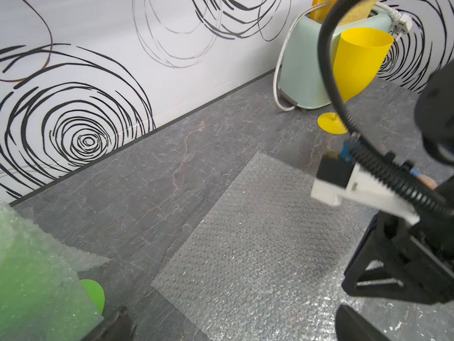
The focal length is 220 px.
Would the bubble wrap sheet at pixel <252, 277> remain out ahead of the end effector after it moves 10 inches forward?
No
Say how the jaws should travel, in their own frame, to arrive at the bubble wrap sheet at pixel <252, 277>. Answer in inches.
1.1 to the right / 6.2 down / 6.4 forward
